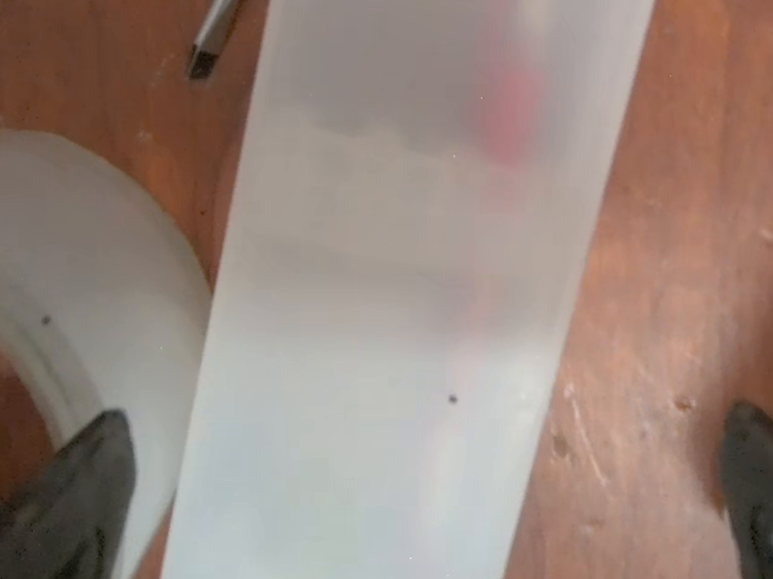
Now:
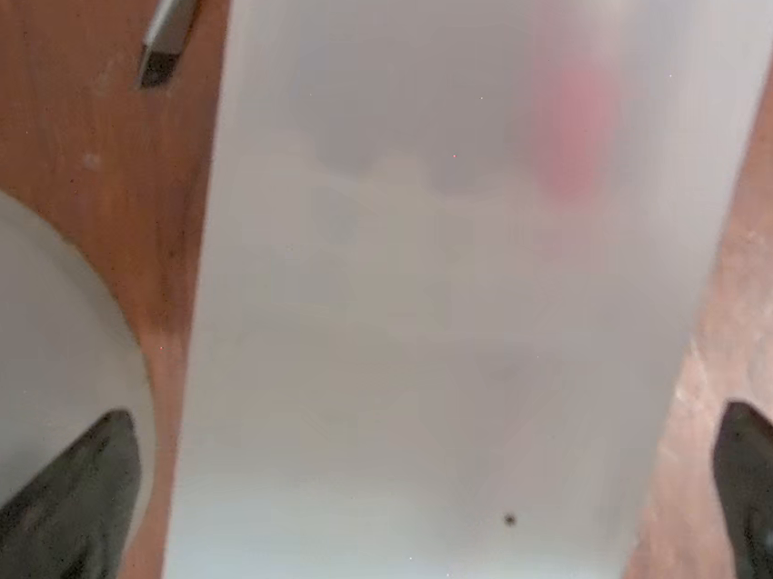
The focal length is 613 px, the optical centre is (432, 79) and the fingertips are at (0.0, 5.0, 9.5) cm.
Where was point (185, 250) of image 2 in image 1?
[214, 209]
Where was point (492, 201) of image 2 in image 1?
[448, 163]
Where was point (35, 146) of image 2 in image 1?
[100, 125]
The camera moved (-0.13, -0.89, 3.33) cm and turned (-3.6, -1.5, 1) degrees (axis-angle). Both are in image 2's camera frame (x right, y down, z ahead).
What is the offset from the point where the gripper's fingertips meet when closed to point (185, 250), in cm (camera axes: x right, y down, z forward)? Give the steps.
In image 1: (214, 209)
Lens distortion: small
With the camera's turn undone = (214, 209) rotated by (3.6, 1.5, -1) degrees = (236, 172)
Parallax in y = 172 − 250 = -78 px
Pixels from centre = 172 − 79 = 93 px
Depth = (focal length × move down − pixels from centre × move ahead) ÷ parallax = (613 × (-0.89) − 93 × 3.33) ÷ (-78) = (-545.57 − 309.69) ÷ (-78) = -855.26 ÷ (-78) = 11.0 cm
Right of the camera ≈ -4.4 cm
Down from the camera ≈ 2.9 cm
Offset = (right, down, depth) − fingertips = (-4.4, 2.9, 11.0) − (0.0, 5.0, 9.5) = (-4.4, -2.1, 1.5) cm
Would the fingertips close on that exact spot? no
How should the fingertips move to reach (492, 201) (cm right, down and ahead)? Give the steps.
In image 1: (448, 163)
Lens distortion: small
With the camera's turn undone = (448, 163) rotated by (3.6, 1.5, -1) degrees = (465, 124)
Parallax in y = 124 − 201 = -77 px
Pixels from centre = 124 − 79 = 45 px
Depth = (focal length × move down − pixels from centre × move ahead) ÷ parallax = (613 × (-0.89) − 45 × 3.33) ÷ (-77) = (-545.57 − 149.85) ÷ (-77) = -695.42 ÷ (-77) = 9.0 cm
Right of the camera = (x − centre x) × depth ÷ focal length = (492 − 432) × 9.0 ÷ 613 = 0.9 cm
Down from the camera = (y − centre y) × depth ÷ focal length = (201 − 79) × 9.0 ÷ 613 = 1.8 cm
Offset = (right, down, depth) − fingertips = (0.9, 1.8, 9.0) − (0.0, 5.0, 9.5) = (0.9, -3.2, -0.5) cm
Would the fingertips close on that exact spot? no
